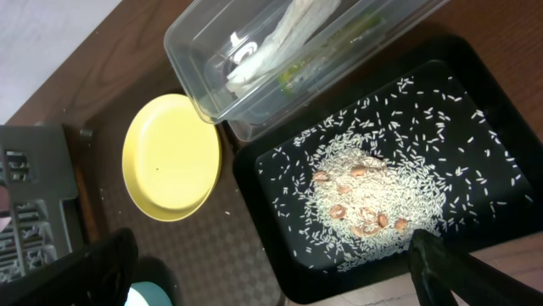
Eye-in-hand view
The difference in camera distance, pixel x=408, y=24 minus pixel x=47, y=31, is -20 cm.
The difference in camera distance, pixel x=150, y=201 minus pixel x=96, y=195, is -6 cm.
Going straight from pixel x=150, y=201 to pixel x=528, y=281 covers 45 cm.
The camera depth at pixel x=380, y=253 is 29 cm.
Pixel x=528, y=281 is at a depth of 24 cm.
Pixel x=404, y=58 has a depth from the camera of 28 cm.
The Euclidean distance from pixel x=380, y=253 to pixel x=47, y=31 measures 65 cm.
